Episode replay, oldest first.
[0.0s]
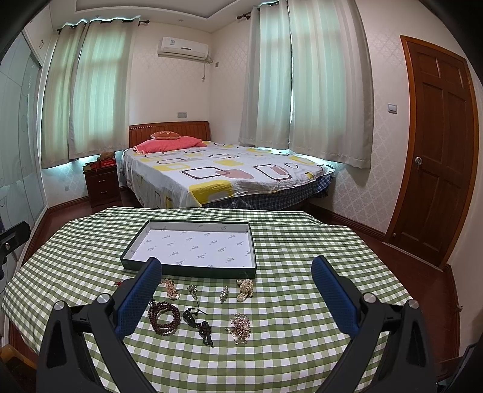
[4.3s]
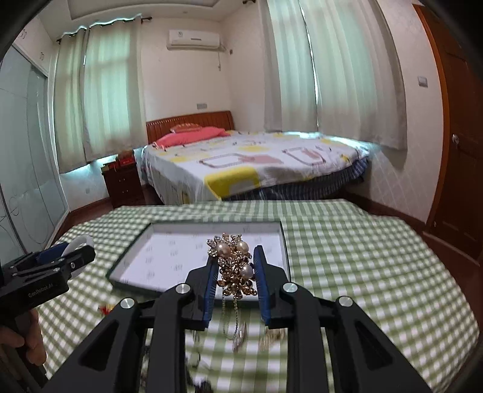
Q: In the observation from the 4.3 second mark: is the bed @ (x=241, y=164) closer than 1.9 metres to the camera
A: Yep.
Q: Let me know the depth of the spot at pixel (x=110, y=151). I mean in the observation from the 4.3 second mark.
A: 2.0 metres.
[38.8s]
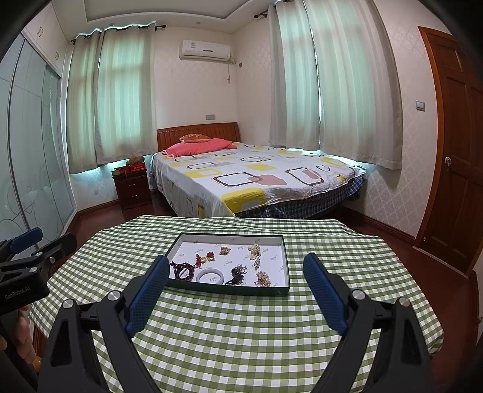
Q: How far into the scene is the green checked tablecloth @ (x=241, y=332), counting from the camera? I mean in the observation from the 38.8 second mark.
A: 0.3 metres.
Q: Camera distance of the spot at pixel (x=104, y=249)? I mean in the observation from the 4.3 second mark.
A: 0.4 metres.
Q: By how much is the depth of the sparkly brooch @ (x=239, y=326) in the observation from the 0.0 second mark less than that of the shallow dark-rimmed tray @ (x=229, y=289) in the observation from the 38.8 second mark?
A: 0.1 metres.
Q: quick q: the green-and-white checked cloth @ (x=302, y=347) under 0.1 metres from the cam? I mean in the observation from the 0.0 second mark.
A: Nope.
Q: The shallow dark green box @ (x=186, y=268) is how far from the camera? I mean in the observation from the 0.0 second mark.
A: 0.4 metres.
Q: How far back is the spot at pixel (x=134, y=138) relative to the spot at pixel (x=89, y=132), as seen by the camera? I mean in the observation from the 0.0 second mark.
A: 0.5 metres.
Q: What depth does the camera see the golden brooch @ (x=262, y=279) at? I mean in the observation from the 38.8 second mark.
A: 0.4 metres.
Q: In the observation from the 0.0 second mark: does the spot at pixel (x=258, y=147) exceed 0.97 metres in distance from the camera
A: Yep.
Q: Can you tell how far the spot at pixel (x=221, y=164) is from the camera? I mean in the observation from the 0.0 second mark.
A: 1.2 metres.
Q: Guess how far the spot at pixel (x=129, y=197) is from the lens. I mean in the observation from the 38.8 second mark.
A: 2.1 metres.
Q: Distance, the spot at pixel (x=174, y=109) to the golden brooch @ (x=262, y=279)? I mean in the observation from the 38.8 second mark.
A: 2.8 metres.
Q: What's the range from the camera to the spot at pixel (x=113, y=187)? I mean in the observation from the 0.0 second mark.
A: 2.0 metres.
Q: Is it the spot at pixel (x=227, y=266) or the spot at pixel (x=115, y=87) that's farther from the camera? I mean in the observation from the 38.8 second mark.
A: The spot at pixel (x=115, y=87).
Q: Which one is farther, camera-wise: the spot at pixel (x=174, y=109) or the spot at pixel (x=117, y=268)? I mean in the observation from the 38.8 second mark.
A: The spot at pixel (x=174, y=109).
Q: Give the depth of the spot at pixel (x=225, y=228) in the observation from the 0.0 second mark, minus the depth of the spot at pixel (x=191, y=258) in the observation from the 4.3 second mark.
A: 0.2 metres.
